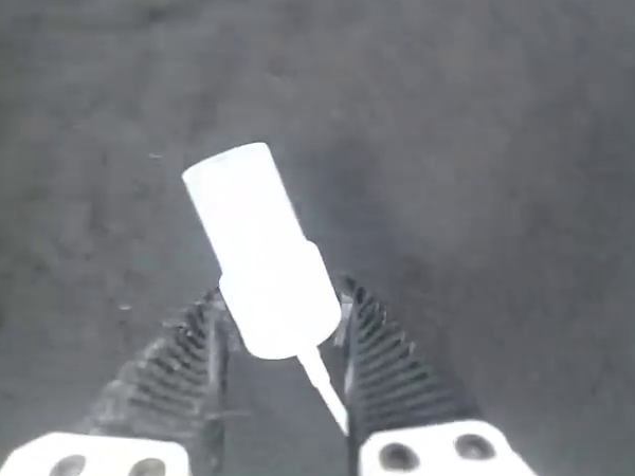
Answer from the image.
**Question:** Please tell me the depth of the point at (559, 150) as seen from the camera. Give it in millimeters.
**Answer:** 154 mm

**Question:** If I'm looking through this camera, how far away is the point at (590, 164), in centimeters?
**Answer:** 15.6 cm

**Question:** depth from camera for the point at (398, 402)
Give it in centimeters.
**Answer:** 9.1 cm

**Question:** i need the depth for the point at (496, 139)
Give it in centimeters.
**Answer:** 15.3 cm

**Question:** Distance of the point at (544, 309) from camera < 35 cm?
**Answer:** Yes

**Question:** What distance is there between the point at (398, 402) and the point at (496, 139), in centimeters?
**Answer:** 9.9 cm

